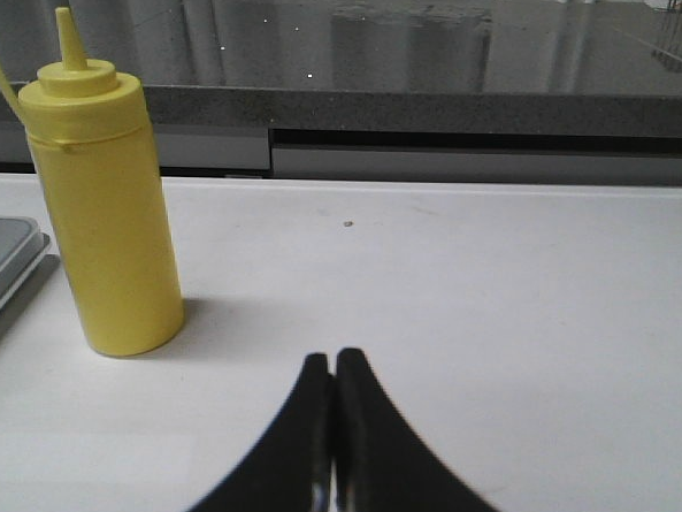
Question: Estimate, in the real 3D scene, the distance from the spot at pixel (499, 371) to the spot at pixel (352, 212). I need it in mm. No need to be exact.
Answer: 226 millimeters

Question: Next: depth of the spot at pixel (618, 128) minus depth of the spot at pixel (119, 417). I need it in mm. No need to be exact.
Answer: 220 millimeters

Question: Work out how far the spot at pixel (158, 256) is from the camera's viewpoint. I need it in mm. No need to be exact.
Answer: 335 millimeters

Question: Which one is deeper in the image, the spot at pixel (18, 97) or the spot at pixel (352, 212)?
Answer: the spot at pixel (352, 212)

Question: how far away is the spot at pixel (499, 371) from the camera in this shot
I need it in mm. No need to be exact.
Answer: 350 millimeters

Question: What distance separates the spot at pixel (198, 433) from the camera? I need it in mm. No need to be exact.
Answer: 306 millimeters

Question: Give the 3D distance separating the spot at pixel (158, 256) and the spot at pixel (119, 417). I need it in mm. No need to be exact.
Answer: 92 millimeters

